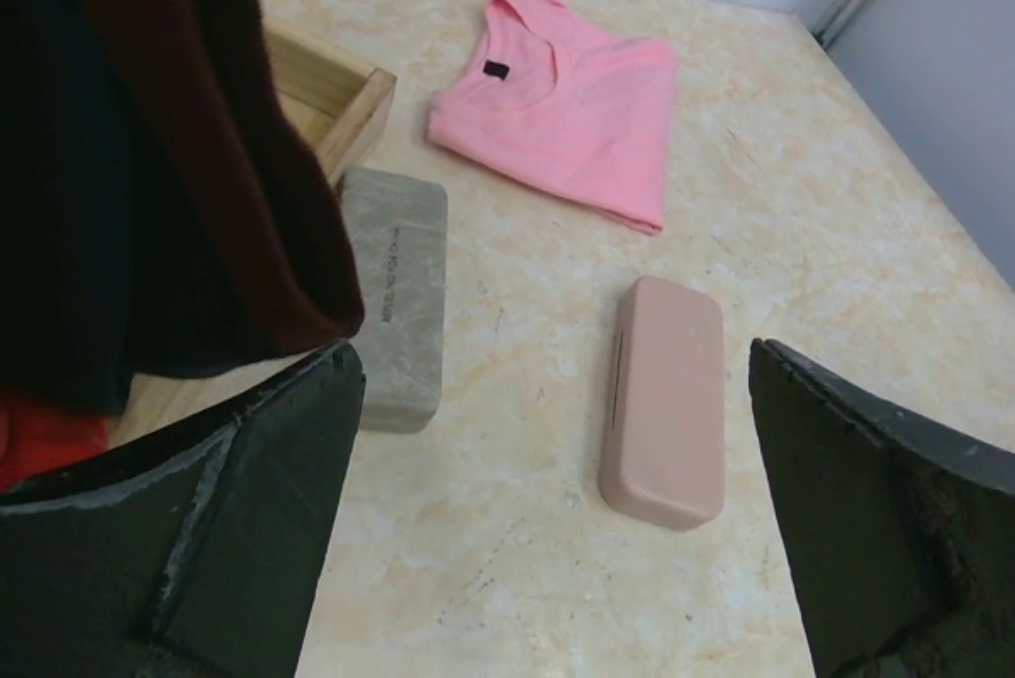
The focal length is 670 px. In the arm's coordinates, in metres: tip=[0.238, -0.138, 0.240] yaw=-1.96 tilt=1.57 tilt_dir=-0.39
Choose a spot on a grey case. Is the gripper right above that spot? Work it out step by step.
Grey case: pixel (394, 214)
Spot straight below the gripper: (384, 600)
Offset right in the picture ~ -0.036 m
Offset up in the picture ~ 0.204 m
Picture right, in the arm's axes = (cos(yaw), sin(yaw)) = (cos(-1.96), sin(-1.96)) = (-0.379, -0.925)
Picture up, in the arm's axes = (-sin(yaw), cos(yaw)) = (0.925, -0.379)
Move = offset right * picture right + offset up * picture up = -0.036 * (-0.379, -0.925) + 0.204 * (0.925, -0.379) = (0.202, -0.044) m
Goal = tip + move = (0.238, -0.138) + (0.202, -0.044) = (0.440, -0.182) m
Distance to move = sqrt(0.202**2 + (-0.044)**2) = 0.207 m
Lined up (within 0.02 m)? 0.207 >= 0.02, so no
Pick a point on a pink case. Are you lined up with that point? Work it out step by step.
Pink case: pixel (662, 466)
Spot straight below the gripper: (384, 600)
Offset right in the picture ~ 0.141 m
Offset up in the picture ~ 0.078 m
Picture right, in the arm's axes = (cos(yaw), sin(yaw)) = (cos(-1.96), sin(-1.96)) = (-0.379, -0.925)
Picture up, in the arm's axes = (-sin(yaw), cos(yaw)) = (0.925, -0.379)
Move = offset right * picture right + offset up * picture up = 0.141 * (-0.379, -0.925) + 0.078 * (0.925, -0.379) = (0.019, -0.160) m
Goal = tip + move = (0.238, -0.138) + (0.019, -0.160) = (0.257, -0.298) m
Distance to move = sqrt(0.019**2 + (-0.160)**2) = 0.161 m
Lined up (within 0.02 m)? 0.161 >= 0.02, so no
